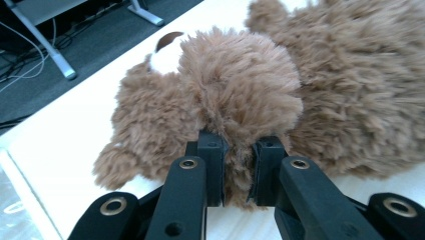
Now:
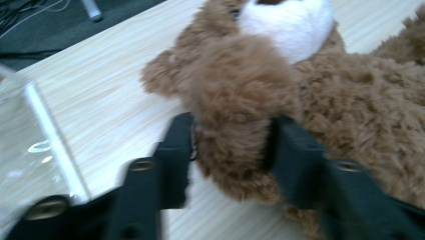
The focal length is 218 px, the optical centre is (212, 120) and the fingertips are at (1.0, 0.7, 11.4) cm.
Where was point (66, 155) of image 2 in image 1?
[42, 210]
